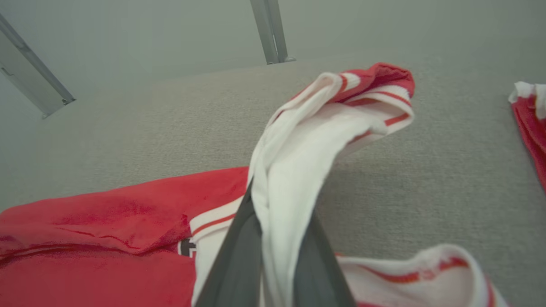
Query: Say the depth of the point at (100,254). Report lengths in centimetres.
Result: 18.7 cm
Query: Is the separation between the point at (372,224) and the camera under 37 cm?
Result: yes
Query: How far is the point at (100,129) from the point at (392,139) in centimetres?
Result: 42.8 cm
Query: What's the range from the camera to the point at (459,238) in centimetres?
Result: 14.0 cm
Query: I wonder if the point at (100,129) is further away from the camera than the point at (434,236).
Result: yes
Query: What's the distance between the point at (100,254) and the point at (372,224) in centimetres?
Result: 22.4 cm
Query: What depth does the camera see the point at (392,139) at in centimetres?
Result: 20.3 cm
